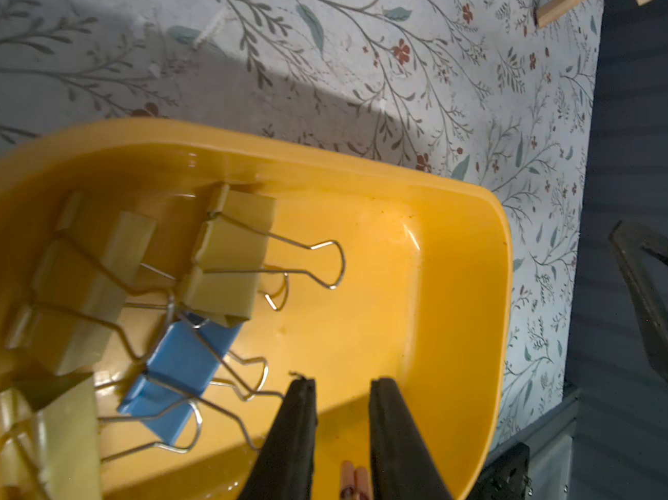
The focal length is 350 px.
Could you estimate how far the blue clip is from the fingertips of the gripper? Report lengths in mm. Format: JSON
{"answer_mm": 72}
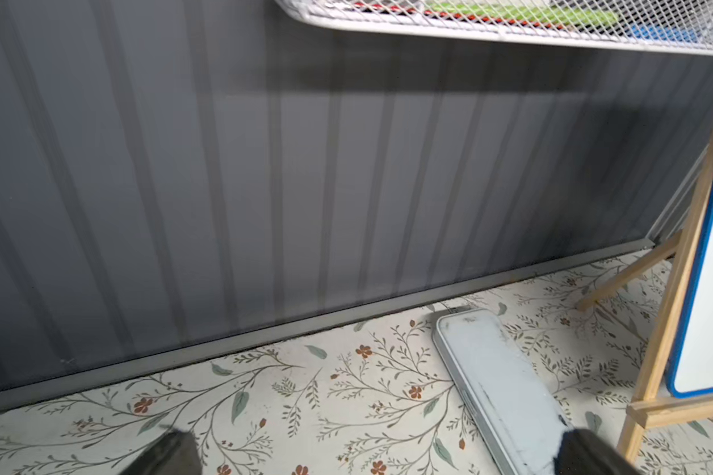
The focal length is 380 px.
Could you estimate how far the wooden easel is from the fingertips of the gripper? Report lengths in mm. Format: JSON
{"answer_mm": 382}
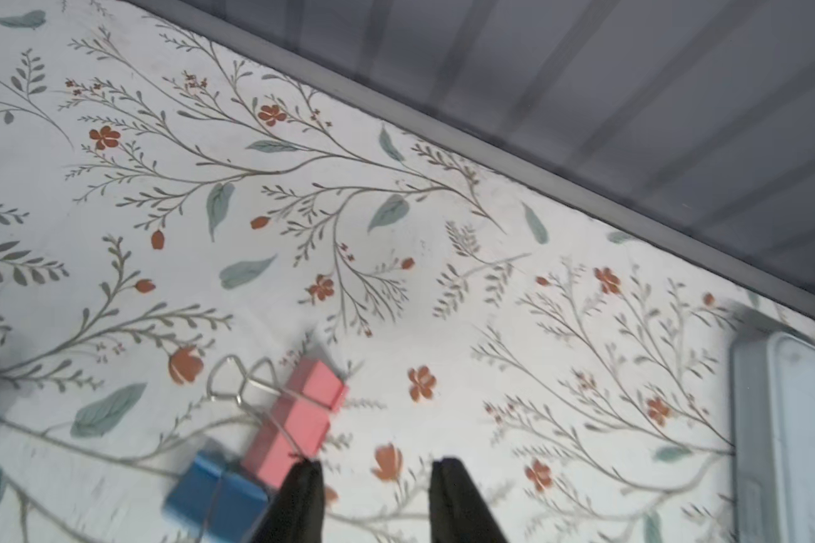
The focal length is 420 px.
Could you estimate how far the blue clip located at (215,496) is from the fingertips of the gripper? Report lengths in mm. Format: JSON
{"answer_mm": 111}
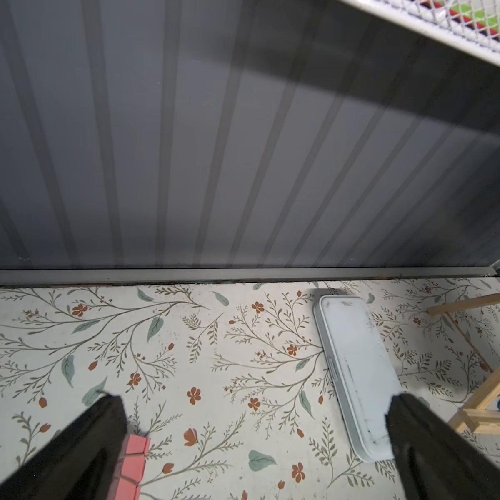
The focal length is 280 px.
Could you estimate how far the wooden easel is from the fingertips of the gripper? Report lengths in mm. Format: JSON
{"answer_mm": 375}
